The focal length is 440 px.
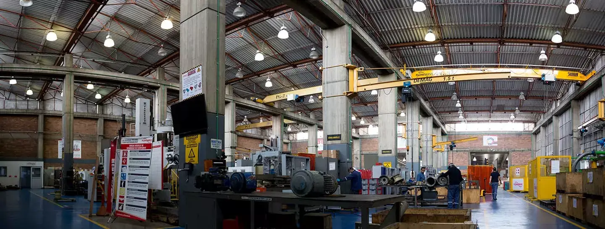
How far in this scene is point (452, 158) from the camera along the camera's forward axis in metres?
49.2

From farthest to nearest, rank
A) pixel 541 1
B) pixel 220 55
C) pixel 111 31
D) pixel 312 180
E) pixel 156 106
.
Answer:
pixel 156 106
pixel 111 31
pixel 541 1
pixel 220 55
pixel 312 180

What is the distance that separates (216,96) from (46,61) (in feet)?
80.5

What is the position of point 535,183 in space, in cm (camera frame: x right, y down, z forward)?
(1023, 302, 1934)

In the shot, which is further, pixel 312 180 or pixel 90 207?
pixel 90 207

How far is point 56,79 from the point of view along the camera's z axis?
26031 millimetres

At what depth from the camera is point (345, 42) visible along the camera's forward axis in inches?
684

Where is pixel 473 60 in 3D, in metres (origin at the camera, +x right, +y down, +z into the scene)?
(10.29, -3.25, 26.53)

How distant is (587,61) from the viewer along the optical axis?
25.8 m

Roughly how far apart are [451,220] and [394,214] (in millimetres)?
1497

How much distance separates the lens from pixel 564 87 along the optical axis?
3306 centimetres

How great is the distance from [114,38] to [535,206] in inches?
874

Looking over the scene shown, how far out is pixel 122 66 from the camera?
1145 inches

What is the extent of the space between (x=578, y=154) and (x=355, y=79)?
61.9ft

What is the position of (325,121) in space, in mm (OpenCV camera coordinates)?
(923, 274, 17438)

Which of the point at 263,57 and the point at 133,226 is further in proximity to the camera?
the point at 263,57

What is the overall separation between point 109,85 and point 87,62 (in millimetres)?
2366

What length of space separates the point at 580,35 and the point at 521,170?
12.0 meters

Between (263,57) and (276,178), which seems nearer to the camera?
(276,178)

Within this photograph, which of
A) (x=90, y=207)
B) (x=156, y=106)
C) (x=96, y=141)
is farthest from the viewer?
(x=96, y=141)

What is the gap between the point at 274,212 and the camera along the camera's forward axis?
7207 mm

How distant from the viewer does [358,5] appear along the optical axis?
20078 millimetres

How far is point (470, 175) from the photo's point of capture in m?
27.4
